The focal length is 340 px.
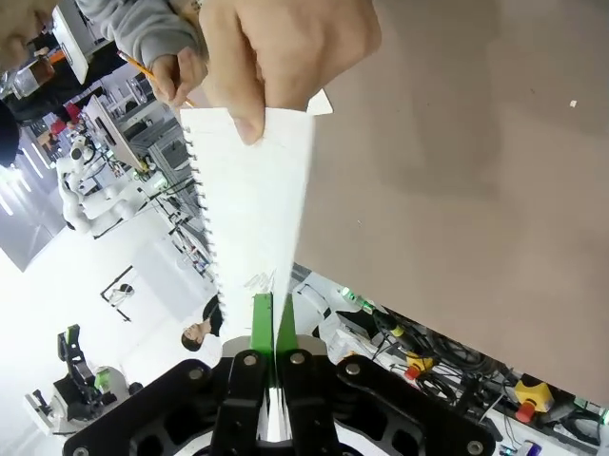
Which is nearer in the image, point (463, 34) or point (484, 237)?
point (463, 34)

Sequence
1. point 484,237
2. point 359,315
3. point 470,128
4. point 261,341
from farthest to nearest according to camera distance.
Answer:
1. point 359,315
2. point 484,237
3. point 470,128
4. point 261,341

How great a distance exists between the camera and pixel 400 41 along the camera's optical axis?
228 millimetres

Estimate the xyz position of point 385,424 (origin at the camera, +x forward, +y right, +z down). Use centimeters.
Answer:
(8.8, 2.3, 5.4)

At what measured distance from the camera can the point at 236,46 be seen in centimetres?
12.1

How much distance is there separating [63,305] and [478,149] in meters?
3.28

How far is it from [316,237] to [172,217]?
2359 millimetres

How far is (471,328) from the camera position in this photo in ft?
1.40

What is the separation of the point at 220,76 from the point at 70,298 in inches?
125.77

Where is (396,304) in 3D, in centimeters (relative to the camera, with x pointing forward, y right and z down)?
(55.5, 15.2, 11.5)

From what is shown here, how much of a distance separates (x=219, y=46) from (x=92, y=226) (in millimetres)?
2508

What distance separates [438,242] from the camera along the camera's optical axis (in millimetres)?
367

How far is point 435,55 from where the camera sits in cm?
21.5

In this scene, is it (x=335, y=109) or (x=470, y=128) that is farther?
(x=335, y=109)

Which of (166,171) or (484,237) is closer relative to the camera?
(484,237)

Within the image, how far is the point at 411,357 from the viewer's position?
3.101 feet

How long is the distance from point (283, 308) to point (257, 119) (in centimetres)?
7.8

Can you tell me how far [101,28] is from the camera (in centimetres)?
43.9

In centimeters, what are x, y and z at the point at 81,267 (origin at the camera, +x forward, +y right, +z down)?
(257.4, -194.4, 27.8)

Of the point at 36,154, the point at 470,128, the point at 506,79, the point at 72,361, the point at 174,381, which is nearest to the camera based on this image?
the point at 174,381

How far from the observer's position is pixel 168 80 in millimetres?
379

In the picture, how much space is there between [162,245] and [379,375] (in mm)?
2931

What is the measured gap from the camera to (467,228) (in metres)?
0.32
